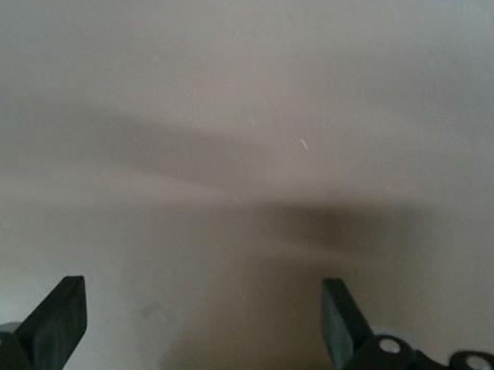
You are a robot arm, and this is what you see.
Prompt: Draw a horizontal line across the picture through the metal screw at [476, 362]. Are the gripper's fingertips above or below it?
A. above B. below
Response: A

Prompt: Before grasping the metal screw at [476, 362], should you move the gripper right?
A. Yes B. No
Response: A

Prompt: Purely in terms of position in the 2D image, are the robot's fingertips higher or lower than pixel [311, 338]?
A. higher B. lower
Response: A

